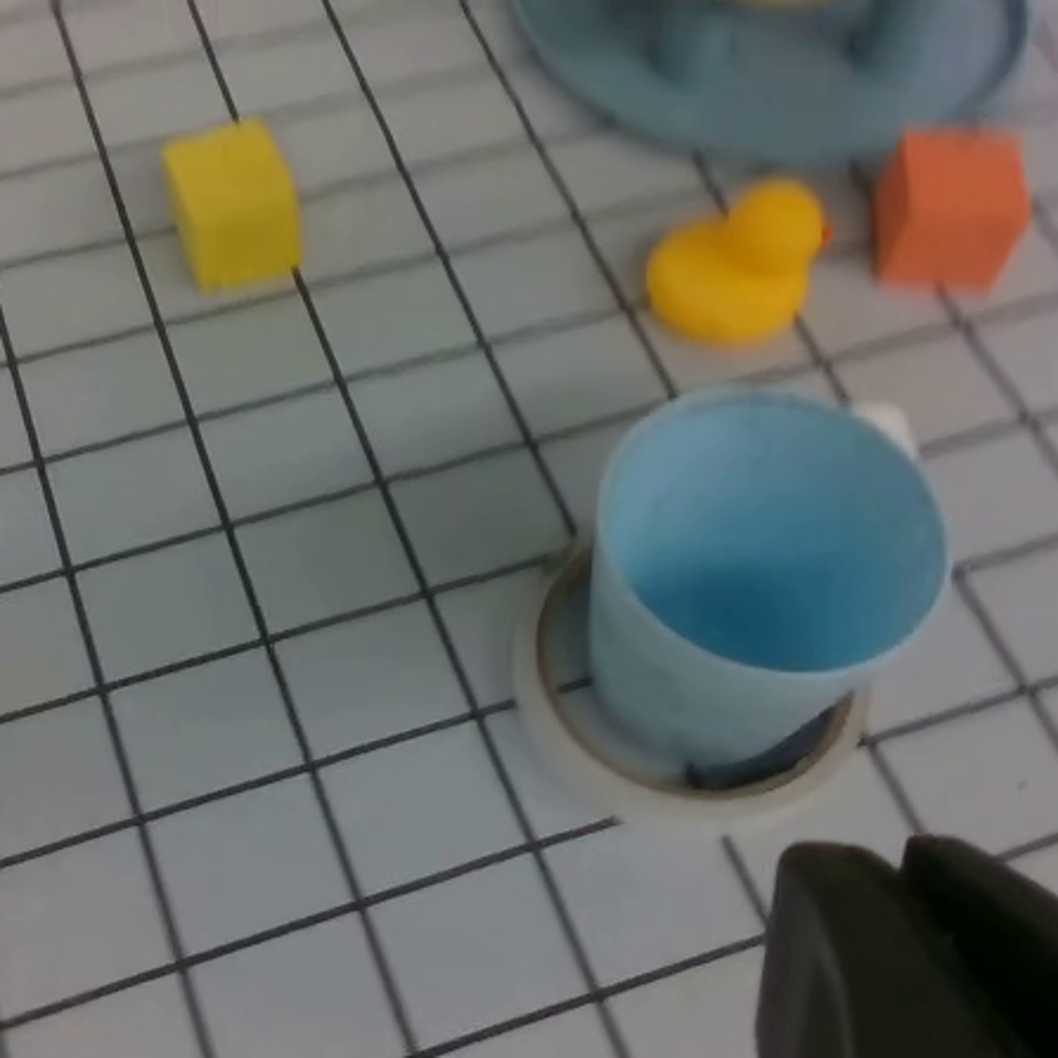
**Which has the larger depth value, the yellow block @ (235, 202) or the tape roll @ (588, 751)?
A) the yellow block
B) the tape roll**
A) the yellow block

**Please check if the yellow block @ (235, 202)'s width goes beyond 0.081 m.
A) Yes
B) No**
B) No

